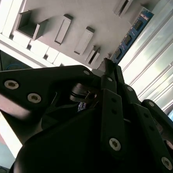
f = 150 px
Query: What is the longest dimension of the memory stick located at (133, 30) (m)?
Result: 0.059 m
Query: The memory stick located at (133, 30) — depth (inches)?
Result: 6.0 in
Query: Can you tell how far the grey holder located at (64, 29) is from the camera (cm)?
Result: 29.3 cm
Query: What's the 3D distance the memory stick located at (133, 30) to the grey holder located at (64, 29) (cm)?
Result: 17.9 cm
